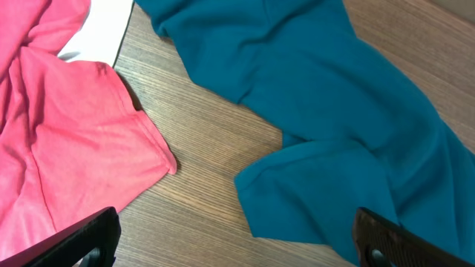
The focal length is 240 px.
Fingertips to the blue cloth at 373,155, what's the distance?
approximately 250 mm
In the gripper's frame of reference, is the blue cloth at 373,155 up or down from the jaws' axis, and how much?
76 mm down
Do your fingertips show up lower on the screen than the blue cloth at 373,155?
yes
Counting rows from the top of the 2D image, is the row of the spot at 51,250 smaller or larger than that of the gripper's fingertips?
larger
